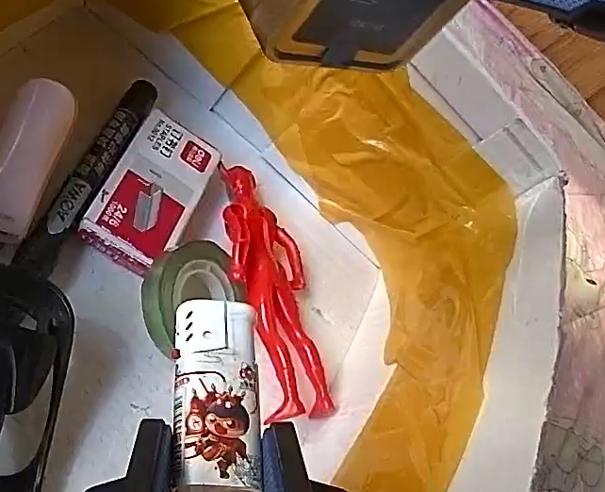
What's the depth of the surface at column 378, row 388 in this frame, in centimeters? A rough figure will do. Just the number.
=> 24
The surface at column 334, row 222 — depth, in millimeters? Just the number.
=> 306
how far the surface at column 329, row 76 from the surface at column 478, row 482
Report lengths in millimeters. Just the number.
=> 178
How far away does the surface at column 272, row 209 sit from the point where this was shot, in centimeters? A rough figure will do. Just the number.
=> 29
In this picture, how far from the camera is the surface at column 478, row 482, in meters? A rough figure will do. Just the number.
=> 0.15
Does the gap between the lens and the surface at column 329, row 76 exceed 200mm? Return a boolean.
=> True
